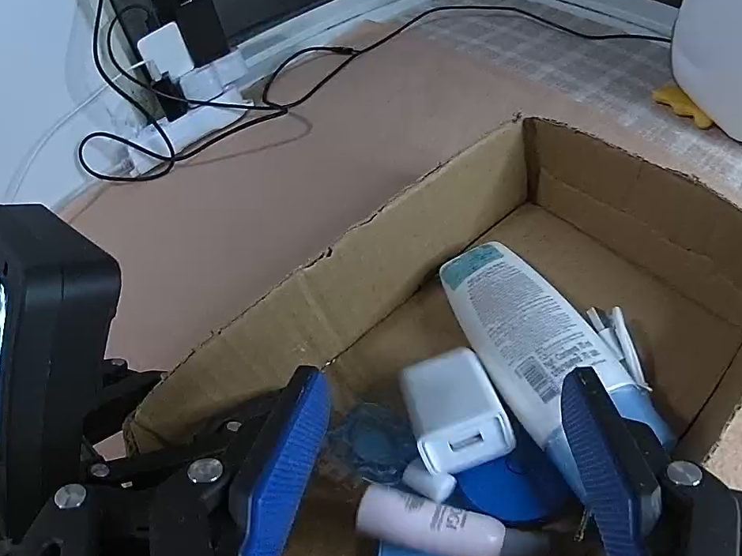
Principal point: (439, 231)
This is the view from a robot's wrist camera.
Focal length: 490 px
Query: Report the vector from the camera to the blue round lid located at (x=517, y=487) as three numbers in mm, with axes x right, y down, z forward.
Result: 29, 93, 173
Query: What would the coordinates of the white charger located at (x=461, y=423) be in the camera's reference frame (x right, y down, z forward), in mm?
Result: 6, 65, 176
